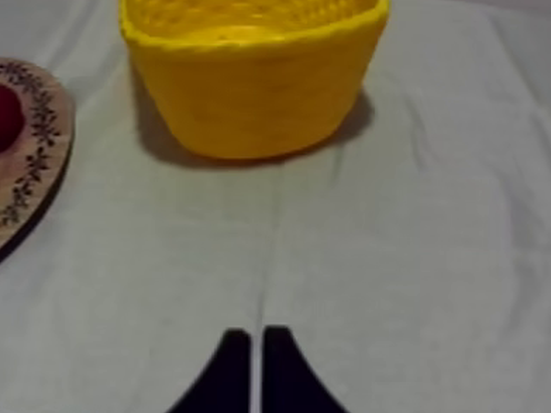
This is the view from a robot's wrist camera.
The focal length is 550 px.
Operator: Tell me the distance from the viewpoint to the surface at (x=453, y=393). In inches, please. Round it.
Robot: about 10 inches
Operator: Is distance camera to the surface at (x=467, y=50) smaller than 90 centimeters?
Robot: yes
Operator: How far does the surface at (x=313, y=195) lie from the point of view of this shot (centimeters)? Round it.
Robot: about 36 centimeters
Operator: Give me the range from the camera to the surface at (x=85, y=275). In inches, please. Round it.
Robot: about 12 inches
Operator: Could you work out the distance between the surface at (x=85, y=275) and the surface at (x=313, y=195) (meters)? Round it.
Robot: about 0.15 meters
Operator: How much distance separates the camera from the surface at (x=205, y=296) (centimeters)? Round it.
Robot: about 30 centimeters
